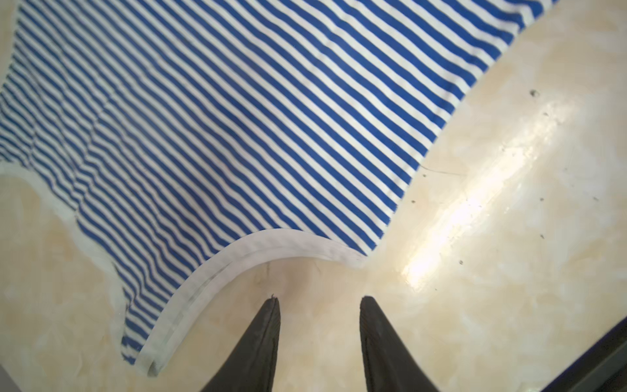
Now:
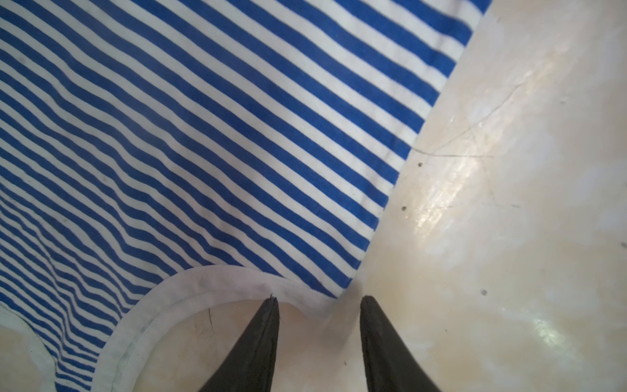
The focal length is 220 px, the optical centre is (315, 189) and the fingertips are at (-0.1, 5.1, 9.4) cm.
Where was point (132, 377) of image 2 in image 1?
[191, 319]
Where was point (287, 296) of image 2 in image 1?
[333, 254]
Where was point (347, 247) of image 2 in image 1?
[376, 221]
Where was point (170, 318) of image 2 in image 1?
[239, 267]
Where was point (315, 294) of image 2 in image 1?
[353, 252]
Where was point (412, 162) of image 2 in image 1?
[419, 174]
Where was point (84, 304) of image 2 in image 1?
[173, 252]
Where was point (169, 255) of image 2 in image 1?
[249, 220]
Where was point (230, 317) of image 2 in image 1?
[283, 271]
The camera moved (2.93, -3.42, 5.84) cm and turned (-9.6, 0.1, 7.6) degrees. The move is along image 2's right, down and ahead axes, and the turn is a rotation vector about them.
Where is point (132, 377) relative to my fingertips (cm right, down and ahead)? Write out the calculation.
Same point in image 1: (191, 319)
Lens distortion: small
With the camera's turn undone = (191, 319) rotated by (9.6, -0.1, -7.6) degrees = (215, 287)
Shift in y = 287 − 377 = -90 px
Pixels from centre = 287 − 189 = 98 px
Depth = (focal length × move down − pixels from centre × move ahead) ÷ shift = (220 × (-3.42) − 98 × 5.84) ÷ (-90) = (-752.4 − 572.32) ÷ (-90) = -1324.72 ÷ (-90) = 14.7 cm
Right of the camera ≈ -12.3 cm
Down from the camera ≈ 11.8 cm
Offset = (right, down, depth) − fingertips = (-12.3, 11.8, 14.7) − (-0.1, 5.1, 9.4) = (-12.2, 6.7, 5.3) cm
Between the fingers? no
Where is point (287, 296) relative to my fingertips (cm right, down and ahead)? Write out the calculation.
Same point in image 1: (333, 254)
Lens distortion: small
With the camera's turn undone = (333, 254) rotated by (9.6, -0.1, -7.6) degrees = (338, 213)
Shift in y = 213 − 296 = -83 px
Pixels from centre = 213 − 189 = 24 px
Depth = (focal length × move down − pixels from centre × move ahead) ÷ shift = (220 × (-3.42) − 24 × 5.84) ÷ (-83) = (-752.4 − 140.16) ÷ (-83) = -892.56 ÷ (-83) = 10.8 cm
Right of the camera ≈ -1.4 cm
Down from the camera ≈ 4.9 cm
Offset = (right, down, depth) − fingertips = (-1.4, 4.9, 10.8) − (-0.1, 5.1, 9.4) = (-1.3, -0.2, 1.4) cm
Between the fingers? maybe
